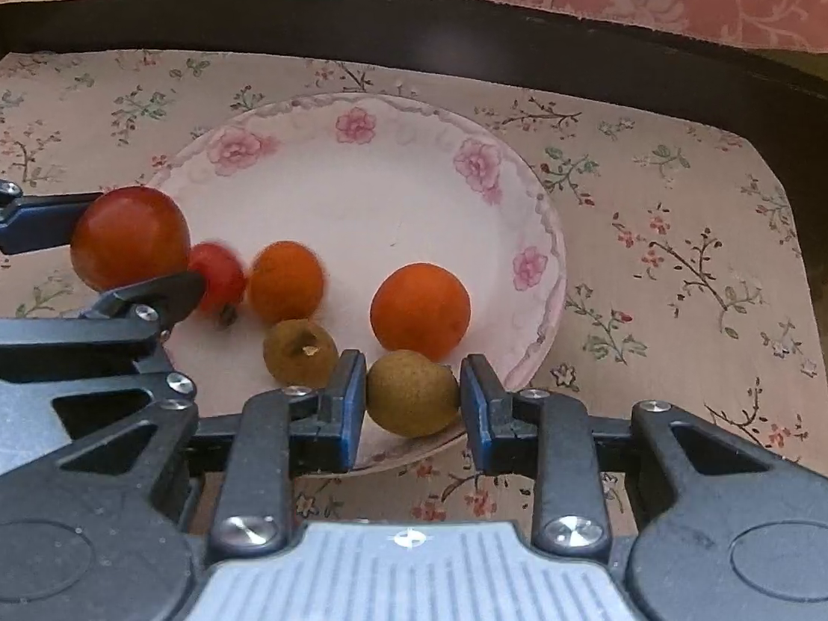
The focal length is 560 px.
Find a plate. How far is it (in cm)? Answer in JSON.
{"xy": [374, 174], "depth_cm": 26.4}
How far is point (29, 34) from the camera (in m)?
0.356
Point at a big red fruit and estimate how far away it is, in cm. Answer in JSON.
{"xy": [128, 238], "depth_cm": 16.5}
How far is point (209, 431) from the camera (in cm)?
8.8
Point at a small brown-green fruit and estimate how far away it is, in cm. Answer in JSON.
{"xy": [412, 392], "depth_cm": 13.8}
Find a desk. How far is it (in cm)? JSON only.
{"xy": [664, 241], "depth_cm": 24.9}
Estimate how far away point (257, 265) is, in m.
0.199
